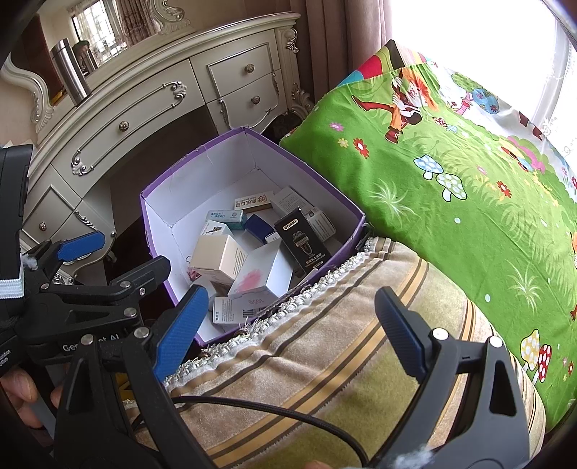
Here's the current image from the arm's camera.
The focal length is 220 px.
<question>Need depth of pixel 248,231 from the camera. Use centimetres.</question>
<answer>That's 38.0 cm.</answer>
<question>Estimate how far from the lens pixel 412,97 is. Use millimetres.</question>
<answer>Roughly 379 mm.</answer>
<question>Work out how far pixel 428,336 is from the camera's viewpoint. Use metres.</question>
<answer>Depth: 0.066 m.</answer>
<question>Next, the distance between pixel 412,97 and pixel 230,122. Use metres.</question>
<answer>Around 0.497 m, point to point.</answer>
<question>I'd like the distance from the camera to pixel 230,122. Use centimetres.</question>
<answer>Around 59.4 cm.</answer>
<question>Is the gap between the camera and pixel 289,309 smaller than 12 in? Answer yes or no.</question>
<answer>yes</answer>
